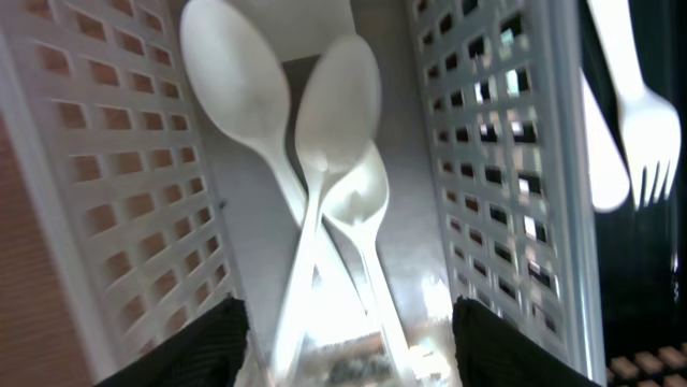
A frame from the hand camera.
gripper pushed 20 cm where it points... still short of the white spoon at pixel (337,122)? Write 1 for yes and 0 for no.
0
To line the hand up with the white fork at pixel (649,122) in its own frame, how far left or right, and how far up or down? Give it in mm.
In the end effector's frame, pointing the fingers straight at the white fork at pixel (649,122) calls for a shift of 140 mm to the right and 32 mm up.
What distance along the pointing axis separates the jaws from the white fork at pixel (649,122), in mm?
The white fork at pixel (649,122) is 87 mm ahead.
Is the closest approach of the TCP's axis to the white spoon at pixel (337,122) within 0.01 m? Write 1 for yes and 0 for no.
0
